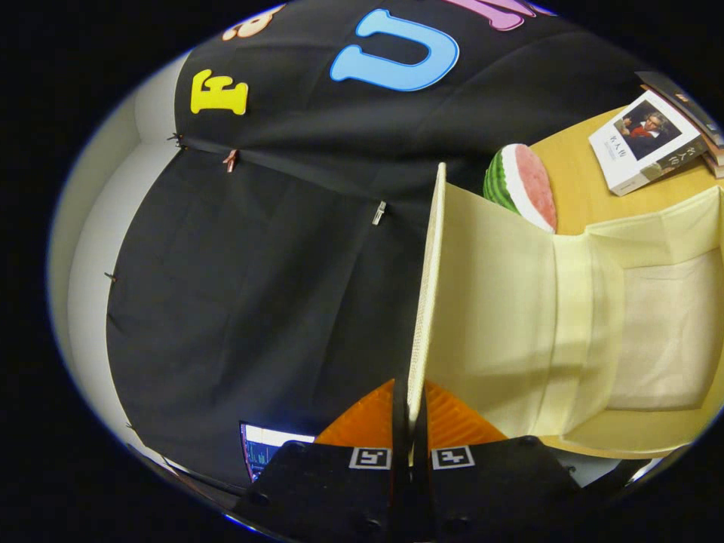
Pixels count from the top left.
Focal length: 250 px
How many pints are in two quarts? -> Four pints
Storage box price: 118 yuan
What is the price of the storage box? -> 118 yuan
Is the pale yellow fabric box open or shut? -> The pale yellow box is open.
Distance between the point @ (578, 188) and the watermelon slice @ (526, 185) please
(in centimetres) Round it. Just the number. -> 14
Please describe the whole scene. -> A gripper with orange parts and square black-and-white markers is at the edge of a pale yellow fabric box. A watermelon piece and some books sit on a yellowish surface nearby. Behind them is a black cloth with clips and colorful letters on it.
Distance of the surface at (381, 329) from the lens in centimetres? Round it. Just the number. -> 93
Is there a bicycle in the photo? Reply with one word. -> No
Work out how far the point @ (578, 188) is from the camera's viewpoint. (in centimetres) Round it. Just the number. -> 35
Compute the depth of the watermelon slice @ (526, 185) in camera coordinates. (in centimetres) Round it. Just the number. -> 38
